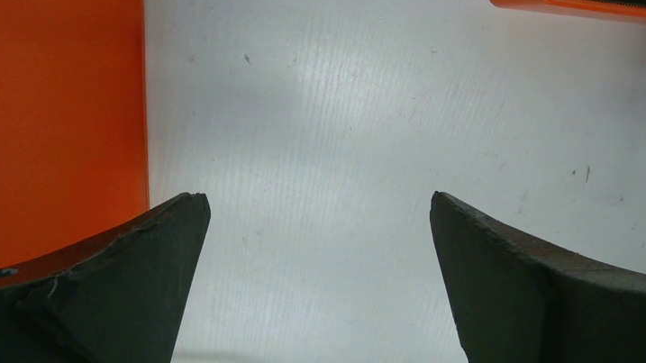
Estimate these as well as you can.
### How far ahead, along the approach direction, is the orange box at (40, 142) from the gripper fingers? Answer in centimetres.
7.4 centimetres in the pointing direction.

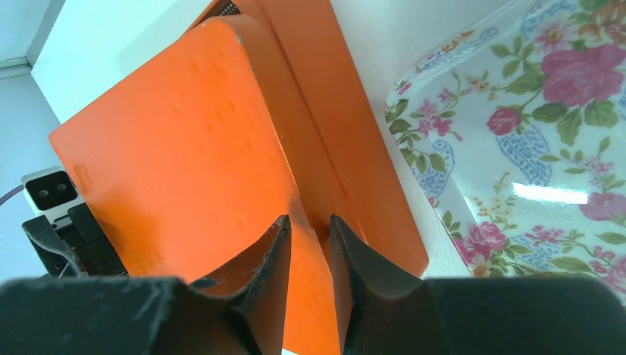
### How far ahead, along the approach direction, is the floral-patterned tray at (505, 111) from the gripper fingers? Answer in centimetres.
3.3 centimetres in the pointing direction.

